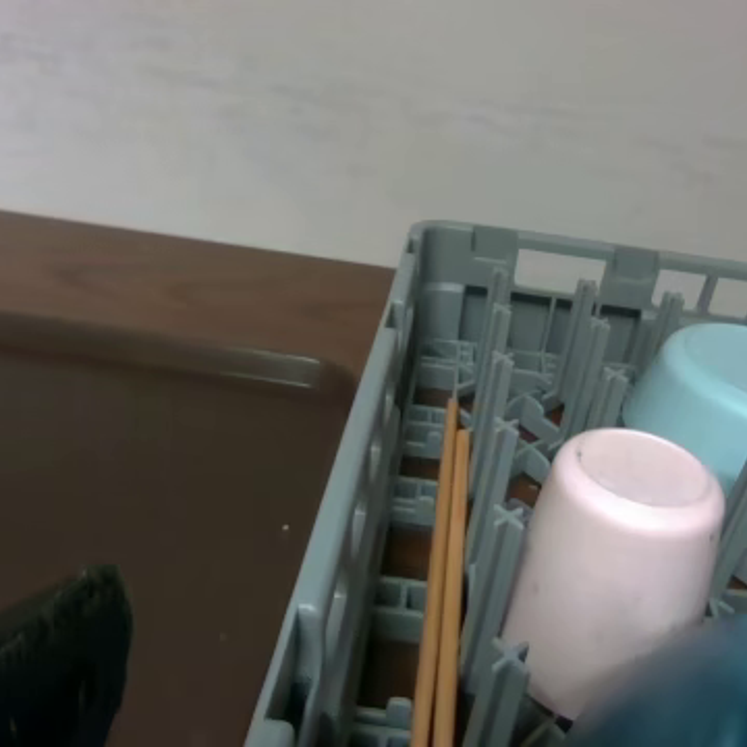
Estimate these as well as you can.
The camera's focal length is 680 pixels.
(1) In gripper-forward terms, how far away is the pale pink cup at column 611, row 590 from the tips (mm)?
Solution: The remaining forward travel before the fingers are even with the pale pink cup at column 611, row 590 is 91 mm.
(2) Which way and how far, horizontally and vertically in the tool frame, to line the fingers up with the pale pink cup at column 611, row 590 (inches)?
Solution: In gripper coordinates, pointing the fingers straight at the pale pink cup at column 611, row 590 calls for a shift of 2.0 in right and 3.1 in down.
